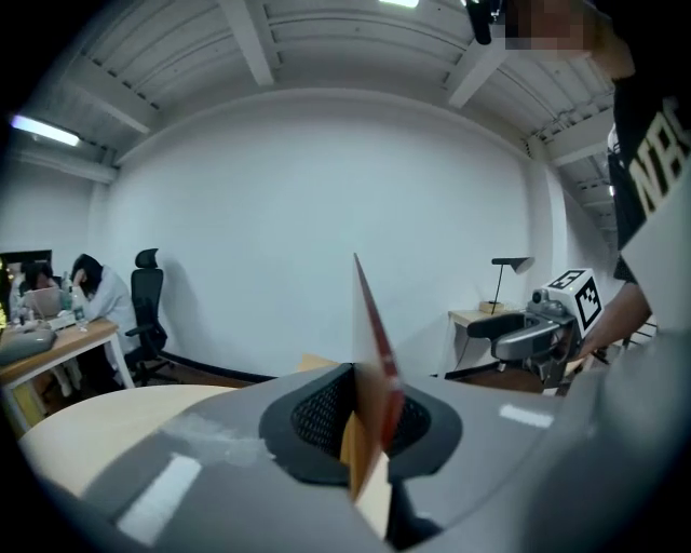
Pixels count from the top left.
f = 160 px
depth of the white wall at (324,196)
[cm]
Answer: 107.0cm.
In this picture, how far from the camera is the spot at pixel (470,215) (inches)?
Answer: 45.1in.
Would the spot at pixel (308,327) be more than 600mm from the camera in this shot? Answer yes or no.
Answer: Yes.
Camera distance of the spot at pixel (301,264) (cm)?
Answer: 112.3cm.
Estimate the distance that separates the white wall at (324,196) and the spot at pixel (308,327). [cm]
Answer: 97.3cm.
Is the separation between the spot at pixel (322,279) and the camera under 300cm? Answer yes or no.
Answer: Yes.
